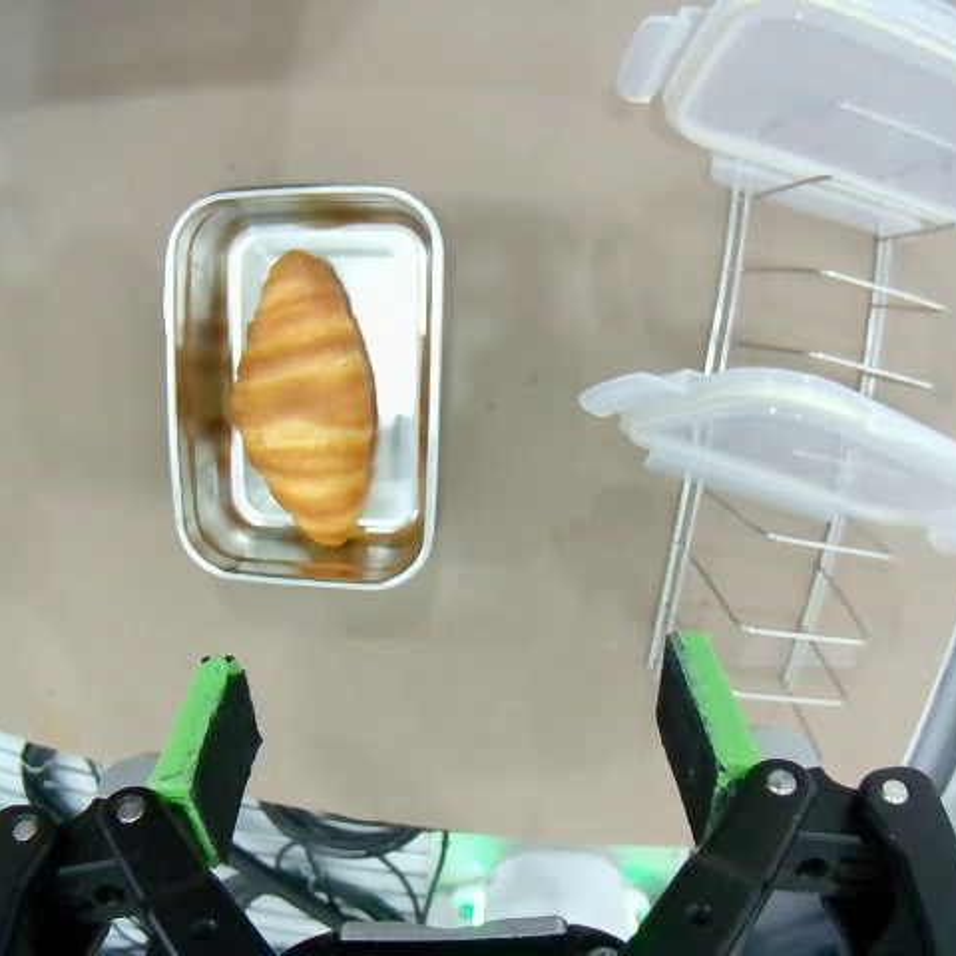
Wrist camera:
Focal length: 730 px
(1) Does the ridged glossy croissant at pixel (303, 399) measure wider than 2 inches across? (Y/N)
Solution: Y
